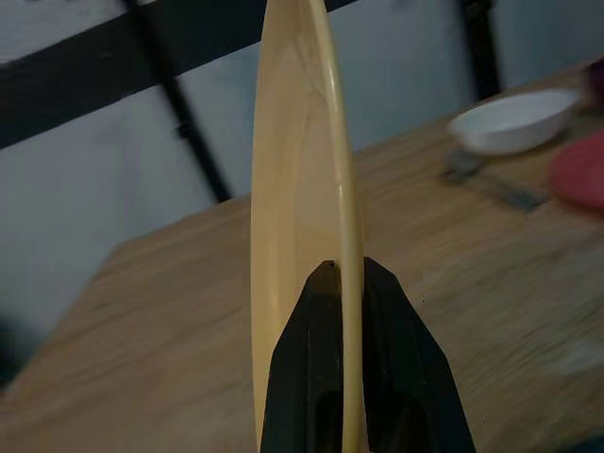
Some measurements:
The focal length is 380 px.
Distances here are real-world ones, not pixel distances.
Query: Estimate the distance that separates the point at (x=494, y=377) and the point at (x=516, y=418). A rough figure will do.
Result: 29 mm
Query: Looking at this photo, is the point at (x=504, y=175) or the point at (x=516, y=418) farther from where the picture was taken?
Result: the point at (x=504, y=175)
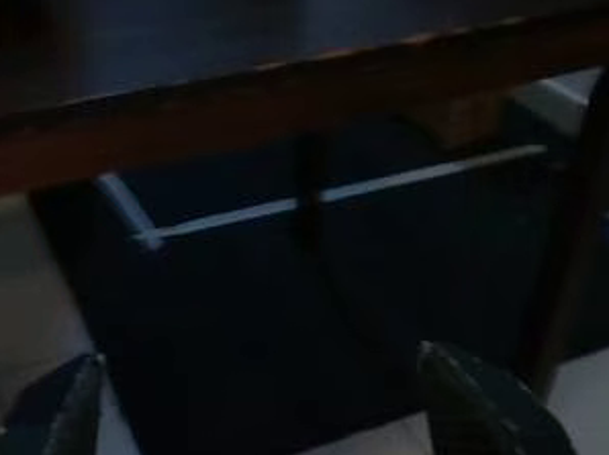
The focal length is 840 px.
Query: Estimate the distance that separates the point at (x=186, y=139) and the point at (x=191, y=141). A rough figure will do.
Result: 4 mm
Query: Looking at this photo, is the point at (x=546, y=260) or the point at (x=191, y=141) farther from where the picture was taken?
Result: the point at (x=546, y=260)
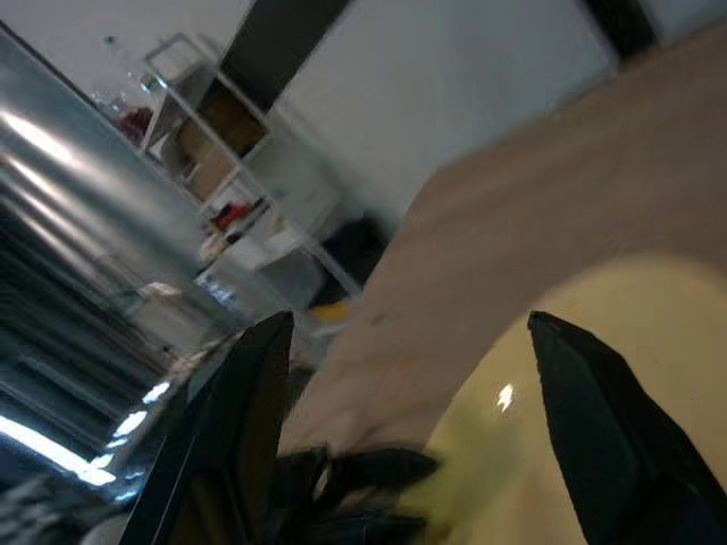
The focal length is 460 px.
Query: Estimate the distance that separates the point at (x=228, y=403) and the point at (x=237, y=377). A rough figure will do.
Result: 6 mm
Query: Looking at this photo, is the point at (x=568, y=365) or the point at (x=176, y=454) farther from where the picture was taken?
Result: the point at (x=568, y=365)
